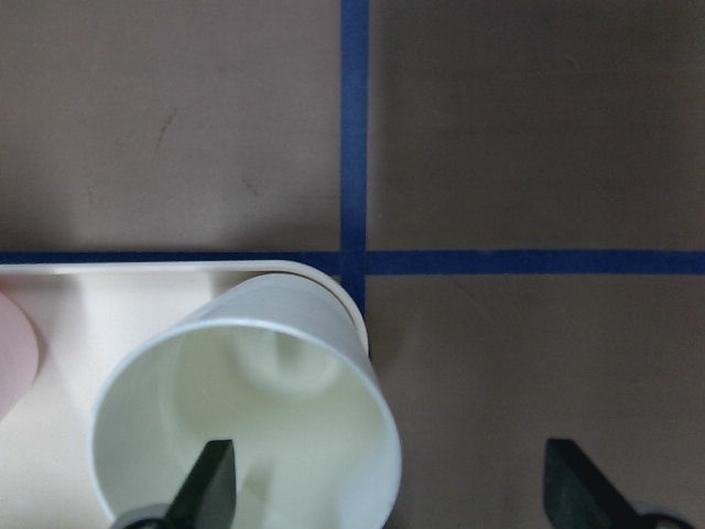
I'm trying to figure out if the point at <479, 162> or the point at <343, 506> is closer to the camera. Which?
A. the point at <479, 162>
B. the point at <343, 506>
B.

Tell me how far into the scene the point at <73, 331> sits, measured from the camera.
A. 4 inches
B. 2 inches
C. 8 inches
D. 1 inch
C.

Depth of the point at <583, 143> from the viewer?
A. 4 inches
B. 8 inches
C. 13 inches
B.

